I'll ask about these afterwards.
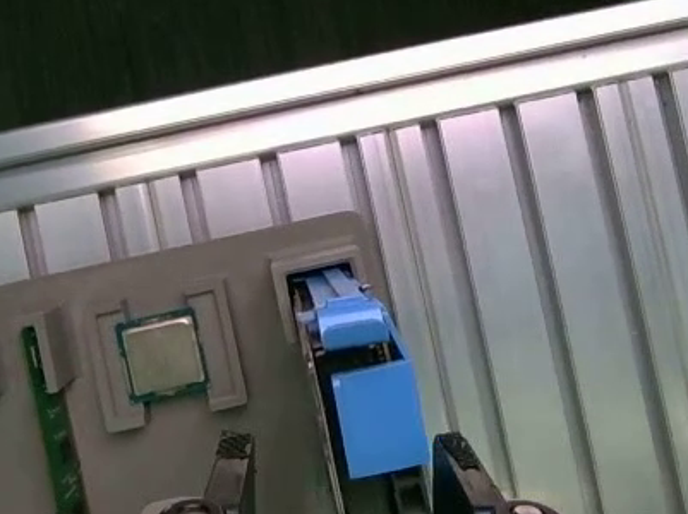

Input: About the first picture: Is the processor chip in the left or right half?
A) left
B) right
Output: A
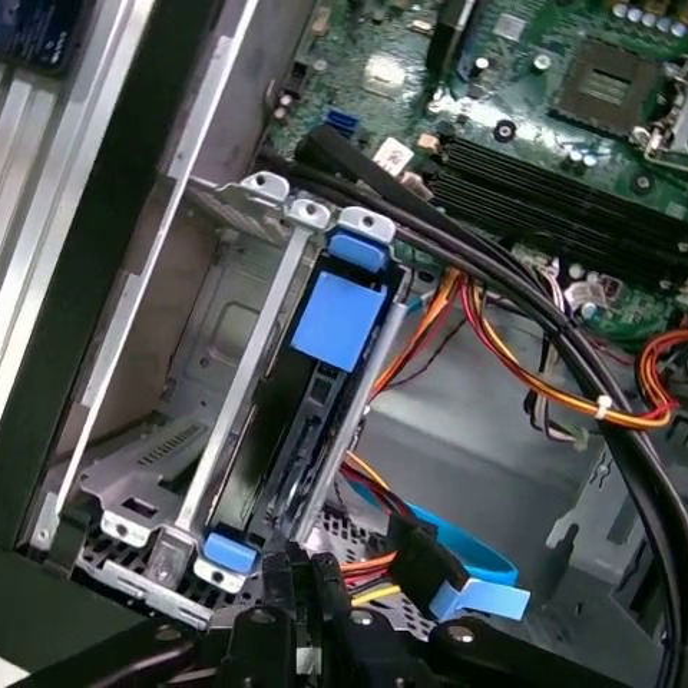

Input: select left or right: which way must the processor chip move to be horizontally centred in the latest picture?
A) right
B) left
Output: B
